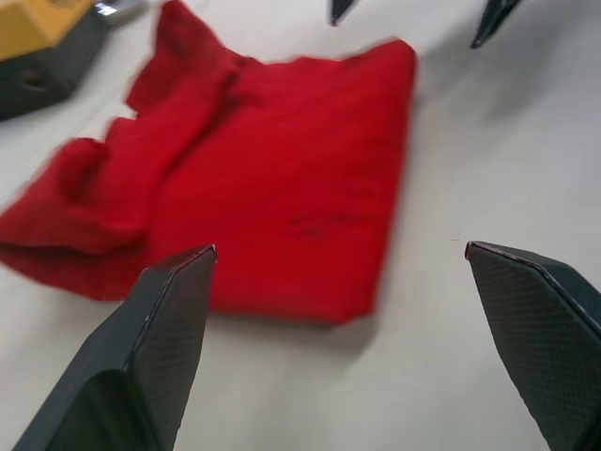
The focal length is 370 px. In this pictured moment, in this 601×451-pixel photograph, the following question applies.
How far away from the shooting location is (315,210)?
0.576 ft

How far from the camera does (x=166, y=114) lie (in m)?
0.258

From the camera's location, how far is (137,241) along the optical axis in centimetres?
17.2

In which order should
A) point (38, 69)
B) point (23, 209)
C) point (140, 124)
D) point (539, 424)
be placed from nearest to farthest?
point (539, 424)
point (23, 209)
point (140, 124)
point (38, 69)

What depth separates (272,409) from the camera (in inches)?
5.05

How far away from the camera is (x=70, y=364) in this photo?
57 mm

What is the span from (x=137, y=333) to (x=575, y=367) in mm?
74

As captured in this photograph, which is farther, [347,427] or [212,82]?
[212,82]

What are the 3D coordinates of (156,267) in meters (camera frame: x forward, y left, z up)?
(0.077, 0.030, -0.009)

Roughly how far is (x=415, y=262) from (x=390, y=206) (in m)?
0.033

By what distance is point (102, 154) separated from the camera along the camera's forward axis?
22.2 cm

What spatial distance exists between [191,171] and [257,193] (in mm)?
55

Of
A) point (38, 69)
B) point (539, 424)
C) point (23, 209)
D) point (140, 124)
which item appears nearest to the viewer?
point (539, 424)

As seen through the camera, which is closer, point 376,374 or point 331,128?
point 376,374

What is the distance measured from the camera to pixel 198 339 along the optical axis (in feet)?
0.273

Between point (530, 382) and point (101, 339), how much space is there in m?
0.082

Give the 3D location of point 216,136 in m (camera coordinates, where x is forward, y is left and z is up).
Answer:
(0.229, 0.052, 0.054)

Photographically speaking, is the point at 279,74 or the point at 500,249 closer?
the point at 500,249

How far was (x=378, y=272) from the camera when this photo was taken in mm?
149

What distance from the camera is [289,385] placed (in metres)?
0.133

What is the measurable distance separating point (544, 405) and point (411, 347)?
0.192ft

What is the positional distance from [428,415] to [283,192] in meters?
0.110

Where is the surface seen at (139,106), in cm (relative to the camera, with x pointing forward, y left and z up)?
(27.7, 12.2, 8.9)
